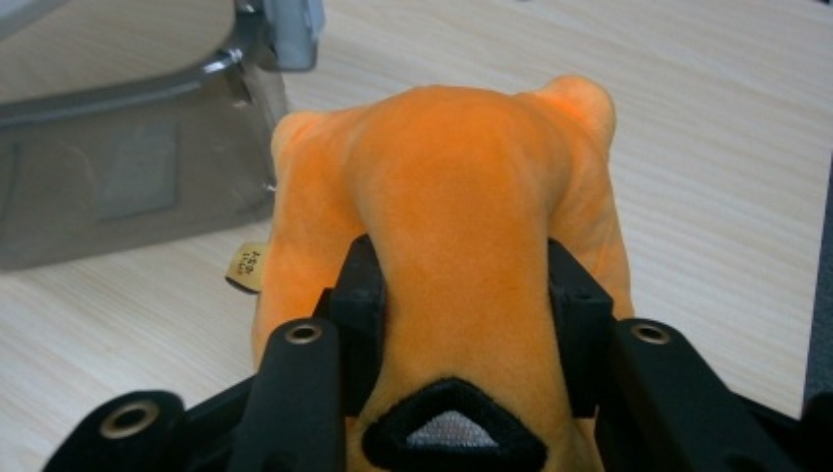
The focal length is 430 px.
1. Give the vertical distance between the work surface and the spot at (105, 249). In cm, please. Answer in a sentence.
Its height is 0 cm.
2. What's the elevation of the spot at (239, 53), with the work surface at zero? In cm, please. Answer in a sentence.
It's 9 cm up.
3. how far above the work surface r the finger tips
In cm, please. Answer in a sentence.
I'd estimate 13 cm.
